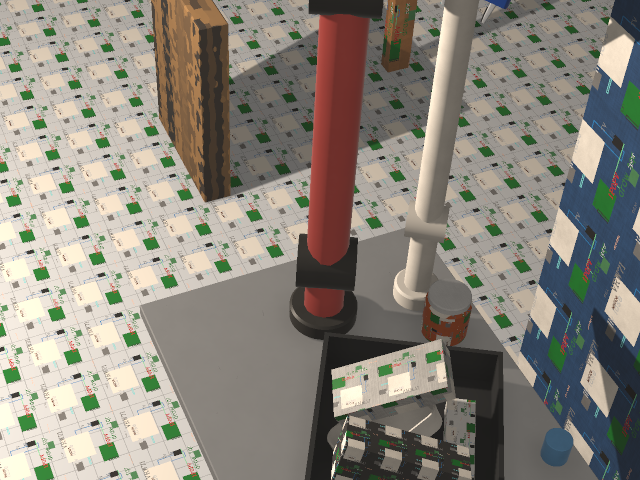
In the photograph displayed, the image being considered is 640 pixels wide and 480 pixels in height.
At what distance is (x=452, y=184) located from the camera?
11.084 ft

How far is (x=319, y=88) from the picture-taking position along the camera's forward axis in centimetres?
165.5

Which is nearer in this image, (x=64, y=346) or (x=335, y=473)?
(x=335, y=473)

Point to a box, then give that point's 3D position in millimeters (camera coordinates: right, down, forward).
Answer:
(393, 383), at (115, 225, 1780)

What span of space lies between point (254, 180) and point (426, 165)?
1556mm

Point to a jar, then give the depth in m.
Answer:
(447,312), 1.931 m

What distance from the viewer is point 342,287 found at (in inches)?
75.47

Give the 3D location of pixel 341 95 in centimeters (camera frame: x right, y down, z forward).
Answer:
(3.1, -20.9, 164.2)

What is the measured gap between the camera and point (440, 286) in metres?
1.964

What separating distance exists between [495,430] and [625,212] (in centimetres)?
58.9

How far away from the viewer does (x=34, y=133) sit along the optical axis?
135.95 inches

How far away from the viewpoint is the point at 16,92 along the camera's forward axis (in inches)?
141.28

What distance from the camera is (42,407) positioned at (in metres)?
2.743

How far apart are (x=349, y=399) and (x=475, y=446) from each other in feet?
0.749

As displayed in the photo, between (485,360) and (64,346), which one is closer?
(485,360)

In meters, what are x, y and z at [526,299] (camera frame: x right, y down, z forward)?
(0.557, 0.161, 3.066)

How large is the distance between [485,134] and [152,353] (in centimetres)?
131.3

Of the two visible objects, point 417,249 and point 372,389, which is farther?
point 417,249

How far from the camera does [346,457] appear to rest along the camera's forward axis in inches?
64.64
